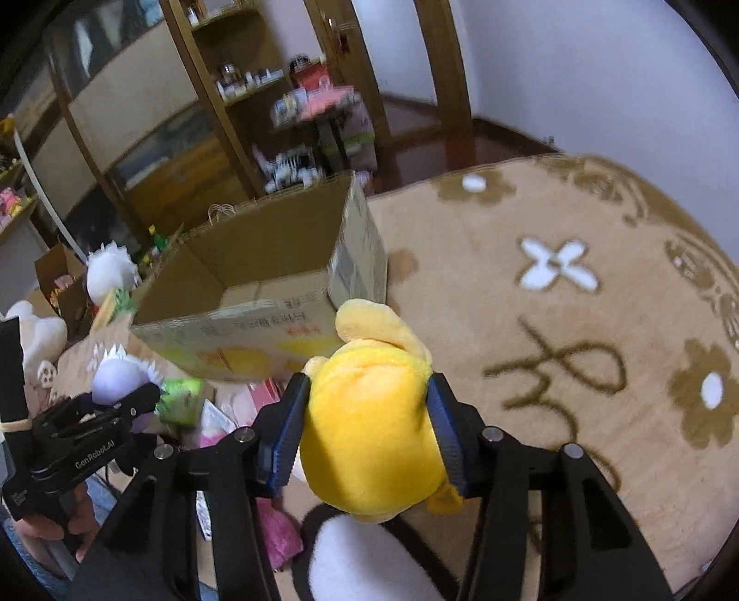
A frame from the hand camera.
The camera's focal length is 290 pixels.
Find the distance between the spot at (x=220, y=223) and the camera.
27.9 cm

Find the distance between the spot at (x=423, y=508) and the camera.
15.8 cm

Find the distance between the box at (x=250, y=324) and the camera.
17.5 cm

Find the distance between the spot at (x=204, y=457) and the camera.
6.6 cm

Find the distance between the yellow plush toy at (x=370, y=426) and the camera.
10.2 cm

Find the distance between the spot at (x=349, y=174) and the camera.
23.3 cm

